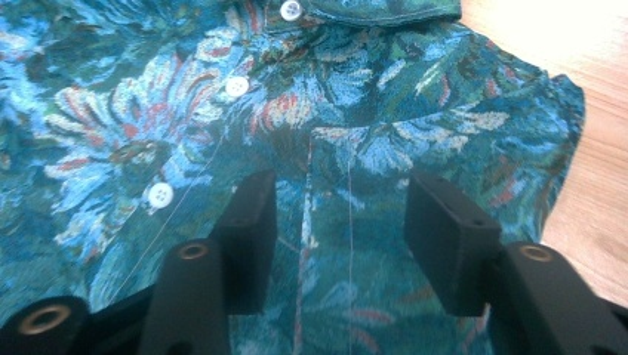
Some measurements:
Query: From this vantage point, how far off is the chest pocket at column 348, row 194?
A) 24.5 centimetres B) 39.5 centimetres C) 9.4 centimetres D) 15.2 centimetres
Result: D
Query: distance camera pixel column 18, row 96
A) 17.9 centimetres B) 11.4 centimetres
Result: A
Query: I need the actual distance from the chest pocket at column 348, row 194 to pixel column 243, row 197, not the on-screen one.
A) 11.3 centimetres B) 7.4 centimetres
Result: B
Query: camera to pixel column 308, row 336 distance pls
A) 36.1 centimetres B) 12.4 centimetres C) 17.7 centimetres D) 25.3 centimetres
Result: B
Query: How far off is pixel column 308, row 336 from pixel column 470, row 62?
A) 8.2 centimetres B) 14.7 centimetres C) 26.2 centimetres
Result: B
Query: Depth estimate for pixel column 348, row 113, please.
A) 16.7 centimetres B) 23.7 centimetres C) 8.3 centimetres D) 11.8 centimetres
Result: A
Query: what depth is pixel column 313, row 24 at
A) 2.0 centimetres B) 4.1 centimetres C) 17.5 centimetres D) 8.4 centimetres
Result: C
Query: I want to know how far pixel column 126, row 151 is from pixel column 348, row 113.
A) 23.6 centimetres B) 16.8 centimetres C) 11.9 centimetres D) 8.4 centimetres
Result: C
